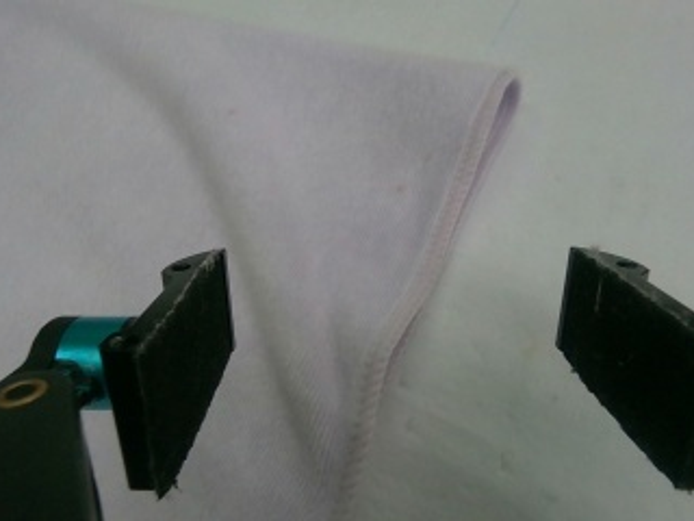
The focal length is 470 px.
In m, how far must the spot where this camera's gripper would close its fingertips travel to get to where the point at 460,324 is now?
0.03

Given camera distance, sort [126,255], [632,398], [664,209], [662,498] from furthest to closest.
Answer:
[126,255] → [664,209] → [662,498] → [632,398]

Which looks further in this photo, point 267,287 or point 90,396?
point 267,287

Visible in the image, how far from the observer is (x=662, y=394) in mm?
72

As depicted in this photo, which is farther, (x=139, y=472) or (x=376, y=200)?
(x=376, y=200)

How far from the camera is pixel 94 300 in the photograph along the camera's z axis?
0.523 feet

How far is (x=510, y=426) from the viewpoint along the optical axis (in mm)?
119

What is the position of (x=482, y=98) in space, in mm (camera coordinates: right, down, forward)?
(52, -62, 180)

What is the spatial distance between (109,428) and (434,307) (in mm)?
94

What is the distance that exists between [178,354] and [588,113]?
161 millimetres

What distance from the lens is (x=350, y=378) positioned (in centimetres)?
13.2

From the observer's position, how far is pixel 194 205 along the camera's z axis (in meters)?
0.17

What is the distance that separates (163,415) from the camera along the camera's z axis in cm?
7.0

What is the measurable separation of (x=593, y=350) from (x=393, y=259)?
70 mm

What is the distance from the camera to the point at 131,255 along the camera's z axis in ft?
0.55

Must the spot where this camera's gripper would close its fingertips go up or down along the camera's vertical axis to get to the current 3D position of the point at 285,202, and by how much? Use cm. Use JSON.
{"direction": "up", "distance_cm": 2.9}

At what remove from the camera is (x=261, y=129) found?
0.626 ft

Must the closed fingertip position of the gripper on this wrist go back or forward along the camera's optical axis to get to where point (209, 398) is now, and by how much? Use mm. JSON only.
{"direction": "back", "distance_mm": 25}

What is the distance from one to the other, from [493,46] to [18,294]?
0.676 ft

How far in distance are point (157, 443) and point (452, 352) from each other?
0.278 ft

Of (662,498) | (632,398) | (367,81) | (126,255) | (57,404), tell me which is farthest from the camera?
(367,81)

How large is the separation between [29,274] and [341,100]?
13.5cm

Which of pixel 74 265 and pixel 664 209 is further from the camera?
pixel 74 265

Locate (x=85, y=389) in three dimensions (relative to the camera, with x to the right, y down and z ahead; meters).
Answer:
(-0.039, 0.019, 0.069)

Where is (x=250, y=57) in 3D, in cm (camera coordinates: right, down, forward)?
(-4.5, -9.4, 21.7)

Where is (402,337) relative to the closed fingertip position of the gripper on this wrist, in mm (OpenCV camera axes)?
(7, 14, 23)

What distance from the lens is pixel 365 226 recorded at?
0.516 feet
